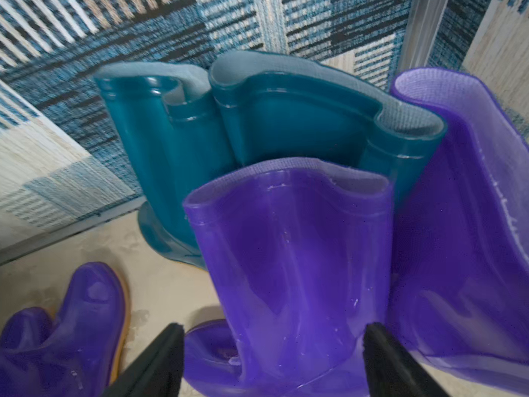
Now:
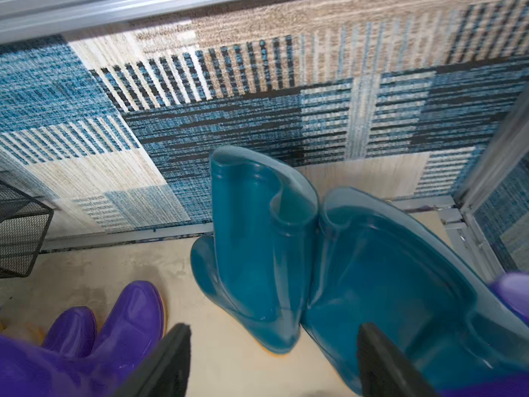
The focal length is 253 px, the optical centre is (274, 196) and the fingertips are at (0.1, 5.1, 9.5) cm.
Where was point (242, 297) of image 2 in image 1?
[188, 233]
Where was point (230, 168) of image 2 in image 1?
[120, 82]
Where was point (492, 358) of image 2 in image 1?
[404, 145]
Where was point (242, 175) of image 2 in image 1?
[139, 92]
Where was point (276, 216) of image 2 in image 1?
[171, 104]
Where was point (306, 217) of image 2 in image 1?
[200, 93]
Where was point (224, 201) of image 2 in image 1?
[128, 122]
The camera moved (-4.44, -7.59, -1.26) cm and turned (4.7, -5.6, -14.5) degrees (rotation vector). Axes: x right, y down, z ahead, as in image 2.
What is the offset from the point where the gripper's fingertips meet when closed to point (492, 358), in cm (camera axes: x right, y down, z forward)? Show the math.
Same point in image 1: (404, 145)
Lens distortion: small, but non-square pixels can throw off triangulation
Depth by eye ≈ 14.5 cm
Right of the camera ≈ 12.5 cm
Down from the camera ≈ 8.6 cm
From the fingertips = (right, down, depth) - fingertips = (12.5, 8.6, 14.5) - (0.1, 5.1, 9.5) = (12.4, 3.5, 5.0) cm
Between the fingers? no
